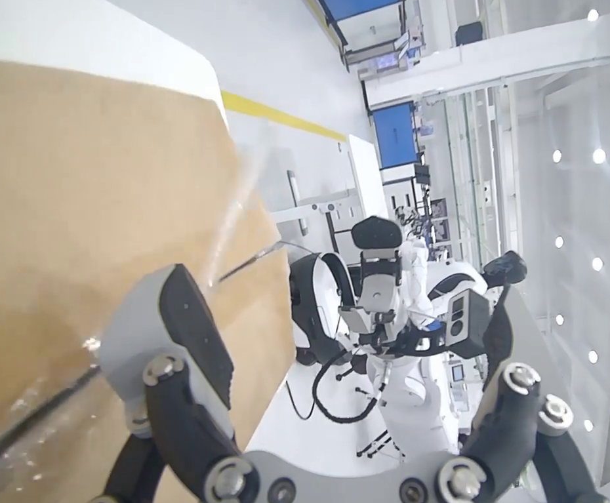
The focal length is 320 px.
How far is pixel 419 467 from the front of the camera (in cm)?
5.8

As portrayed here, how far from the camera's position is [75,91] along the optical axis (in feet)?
0.49

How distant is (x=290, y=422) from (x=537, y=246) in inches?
238.37

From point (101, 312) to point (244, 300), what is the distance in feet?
0.35

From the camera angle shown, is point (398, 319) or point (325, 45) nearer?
point (398, 319)

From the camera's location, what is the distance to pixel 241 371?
22.1cm

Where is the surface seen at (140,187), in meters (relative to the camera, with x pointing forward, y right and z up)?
(0.167, -0.081, 0.032)

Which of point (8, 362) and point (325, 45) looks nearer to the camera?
point (8, 362)

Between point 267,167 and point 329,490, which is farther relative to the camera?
point 267,167

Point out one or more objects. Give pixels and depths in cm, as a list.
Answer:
- brown cardboard box (54,202): 12.8 cm

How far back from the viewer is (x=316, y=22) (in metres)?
3.87

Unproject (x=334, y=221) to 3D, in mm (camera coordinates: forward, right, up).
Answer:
(3195, 302, 305)

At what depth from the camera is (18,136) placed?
0.12 m

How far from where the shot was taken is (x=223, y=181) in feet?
0.77

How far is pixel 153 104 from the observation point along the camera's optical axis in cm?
19.2

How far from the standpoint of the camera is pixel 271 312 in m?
0.27

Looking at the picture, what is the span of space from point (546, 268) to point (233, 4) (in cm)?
656.5

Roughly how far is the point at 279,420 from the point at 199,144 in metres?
1.96
